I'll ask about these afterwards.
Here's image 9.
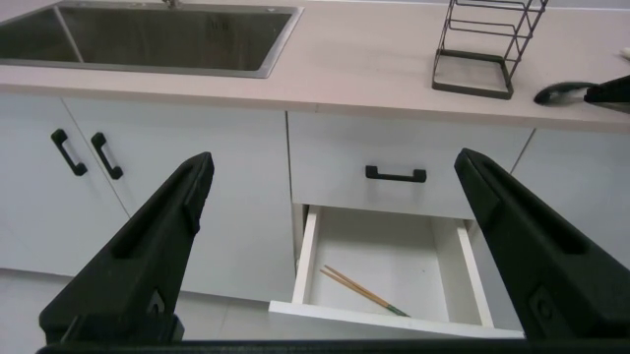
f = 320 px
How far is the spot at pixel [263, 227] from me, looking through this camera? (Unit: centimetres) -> Approx. 70.3 centimeters
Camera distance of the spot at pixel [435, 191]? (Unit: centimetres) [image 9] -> Approx. 58.3 centimeters
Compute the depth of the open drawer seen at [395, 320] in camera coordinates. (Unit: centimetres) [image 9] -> Approx. 48.5 centimeters
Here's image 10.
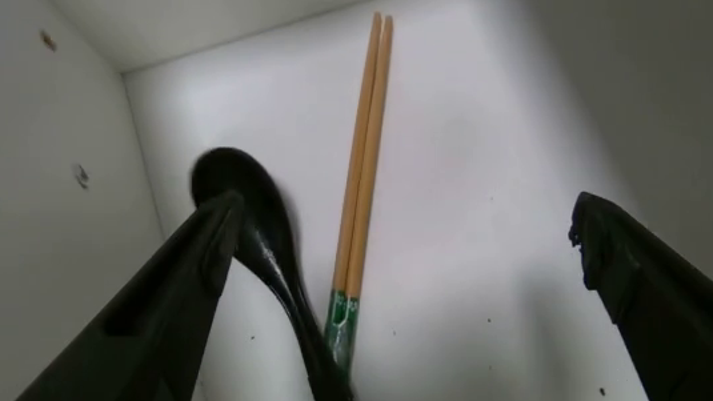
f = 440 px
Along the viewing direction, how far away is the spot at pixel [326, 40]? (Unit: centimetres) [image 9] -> Approx. 68.2 centimeters
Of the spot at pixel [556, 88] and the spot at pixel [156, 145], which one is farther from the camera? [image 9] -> The spot at pixel [156, 145]
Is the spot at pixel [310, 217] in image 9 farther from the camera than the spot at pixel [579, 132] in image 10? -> Yes
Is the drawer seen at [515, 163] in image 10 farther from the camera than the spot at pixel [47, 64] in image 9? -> No
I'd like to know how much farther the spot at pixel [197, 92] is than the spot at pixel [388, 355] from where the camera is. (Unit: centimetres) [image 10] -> Approx. 4.3 centimeters
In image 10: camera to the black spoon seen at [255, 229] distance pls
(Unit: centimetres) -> Approx. 20.9 centimeters
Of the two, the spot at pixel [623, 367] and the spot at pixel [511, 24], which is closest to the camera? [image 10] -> The spot at pixel [623, 367]
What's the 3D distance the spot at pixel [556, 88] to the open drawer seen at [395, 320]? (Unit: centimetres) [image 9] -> Approx. 42.5 centimeters
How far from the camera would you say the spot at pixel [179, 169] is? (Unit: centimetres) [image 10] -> Approx. 23.8 centimeters
